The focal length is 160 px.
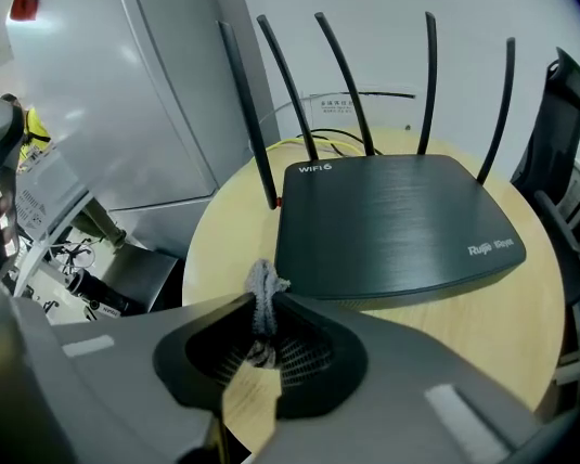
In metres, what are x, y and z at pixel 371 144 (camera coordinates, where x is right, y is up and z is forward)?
(0.109, 0.110, 0.187)

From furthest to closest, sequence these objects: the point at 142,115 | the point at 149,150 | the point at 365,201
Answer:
1. the point at 149,150
2. the point at 142,115
3. the point at 365,201

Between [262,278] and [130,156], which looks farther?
[130,156]

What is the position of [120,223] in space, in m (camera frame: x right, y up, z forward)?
(-0.621, 0.013, 0.419)

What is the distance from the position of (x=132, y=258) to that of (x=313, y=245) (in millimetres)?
708

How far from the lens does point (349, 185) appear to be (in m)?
0.158

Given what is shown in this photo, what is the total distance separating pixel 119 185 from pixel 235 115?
416 millimetres

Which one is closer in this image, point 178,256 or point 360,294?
point 360,294

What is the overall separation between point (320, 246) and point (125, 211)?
58.1 cm

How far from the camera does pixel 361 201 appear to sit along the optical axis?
0.144 metres

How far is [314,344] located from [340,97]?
484 mm

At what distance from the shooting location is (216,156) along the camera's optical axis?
1.091ft

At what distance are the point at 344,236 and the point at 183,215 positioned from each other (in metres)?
0.378

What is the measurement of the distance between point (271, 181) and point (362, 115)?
137 millimetres

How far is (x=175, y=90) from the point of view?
178 millimetres

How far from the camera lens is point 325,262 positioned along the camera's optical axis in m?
0.114

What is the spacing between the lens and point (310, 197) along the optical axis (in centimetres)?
15.6

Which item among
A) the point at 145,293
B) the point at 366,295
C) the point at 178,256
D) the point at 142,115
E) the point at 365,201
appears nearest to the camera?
the point at 366,295

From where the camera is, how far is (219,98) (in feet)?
1.098

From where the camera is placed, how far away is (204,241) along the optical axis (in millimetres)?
195

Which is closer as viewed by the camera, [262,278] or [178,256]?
[262,278]

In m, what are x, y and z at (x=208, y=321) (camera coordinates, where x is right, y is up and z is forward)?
(-0.036, -0.042, 0.065)

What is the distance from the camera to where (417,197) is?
13.7 cm
